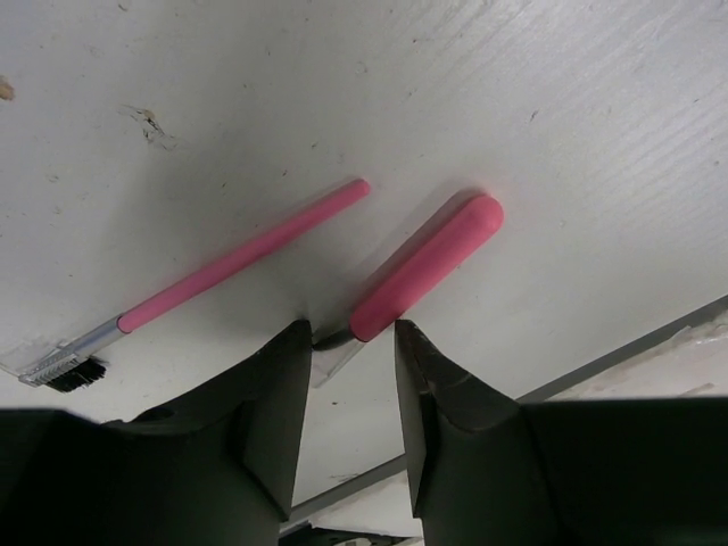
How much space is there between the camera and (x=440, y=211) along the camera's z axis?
0.119 metres

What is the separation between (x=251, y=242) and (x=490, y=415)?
7.7 cm

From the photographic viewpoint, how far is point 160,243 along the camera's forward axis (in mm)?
116

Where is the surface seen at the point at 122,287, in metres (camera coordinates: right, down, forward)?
(-0.070, 0.002, 0.126)

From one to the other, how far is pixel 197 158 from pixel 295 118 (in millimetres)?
24

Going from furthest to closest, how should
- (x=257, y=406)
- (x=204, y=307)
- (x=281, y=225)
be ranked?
(x=204, y=307) → (x=281, y=225) → (x=257, y=406)

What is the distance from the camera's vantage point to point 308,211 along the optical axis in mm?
113

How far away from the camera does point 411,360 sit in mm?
104

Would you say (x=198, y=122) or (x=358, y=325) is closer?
(x=198, y=122)

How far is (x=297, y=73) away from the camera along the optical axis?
0.291ft

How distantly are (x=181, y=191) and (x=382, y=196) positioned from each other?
0.049 metres

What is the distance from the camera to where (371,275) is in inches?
5.28

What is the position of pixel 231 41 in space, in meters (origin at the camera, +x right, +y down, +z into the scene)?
(-0.026, -0.045, 0.083)

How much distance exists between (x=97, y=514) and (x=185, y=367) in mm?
127

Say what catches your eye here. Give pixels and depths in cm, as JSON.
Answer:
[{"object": "thick pink brush", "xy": [427, 266], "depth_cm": 12.6}, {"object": "thin pink brush", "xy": [245, 258], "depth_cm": 12.2}]

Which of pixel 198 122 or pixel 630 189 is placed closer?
pixel 198 122

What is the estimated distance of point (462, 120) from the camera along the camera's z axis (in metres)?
0.100

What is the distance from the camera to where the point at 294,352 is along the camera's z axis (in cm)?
11.6
